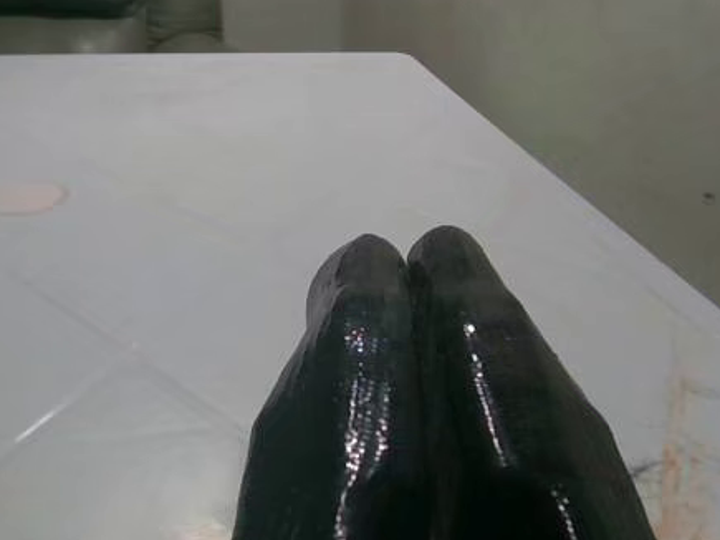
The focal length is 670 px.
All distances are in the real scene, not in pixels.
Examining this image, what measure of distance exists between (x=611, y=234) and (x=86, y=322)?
0.30 meters

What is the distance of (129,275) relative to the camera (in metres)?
0.34

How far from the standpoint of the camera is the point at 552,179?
493 millimetres

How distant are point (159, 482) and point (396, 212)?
24.2 centimetres

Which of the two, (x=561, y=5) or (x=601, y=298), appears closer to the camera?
(x=601, y=298)

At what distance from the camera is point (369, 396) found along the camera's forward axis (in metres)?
0.06

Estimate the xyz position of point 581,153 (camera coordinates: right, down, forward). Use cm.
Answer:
(29.0, -15.4, 88.9)

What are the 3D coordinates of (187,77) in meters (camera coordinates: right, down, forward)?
(-0.208, -0.232, 0.795)

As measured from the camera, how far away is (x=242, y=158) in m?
0.50

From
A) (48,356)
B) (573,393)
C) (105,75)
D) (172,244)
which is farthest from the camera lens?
(105,75)

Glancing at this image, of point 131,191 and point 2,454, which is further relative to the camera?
point 131,191

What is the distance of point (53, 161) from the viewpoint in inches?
18.55

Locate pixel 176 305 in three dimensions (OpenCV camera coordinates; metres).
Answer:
(-0.089, 0.017, 0.325)

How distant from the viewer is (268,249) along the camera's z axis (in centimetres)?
37.8

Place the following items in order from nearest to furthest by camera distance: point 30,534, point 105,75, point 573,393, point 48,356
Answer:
point 573,393
point 30,534
point 48,356
point 105,75

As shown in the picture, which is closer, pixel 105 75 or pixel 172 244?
pixel 172 244

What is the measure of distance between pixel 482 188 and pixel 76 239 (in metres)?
0.27

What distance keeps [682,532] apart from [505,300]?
0.20 m

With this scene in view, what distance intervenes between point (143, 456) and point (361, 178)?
279 mm

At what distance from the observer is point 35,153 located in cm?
48.2

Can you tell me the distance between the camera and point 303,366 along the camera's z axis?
0.07 metres

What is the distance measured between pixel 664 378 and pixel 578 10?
0.70 metres

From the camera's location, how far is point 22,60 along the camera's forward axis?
0.83m
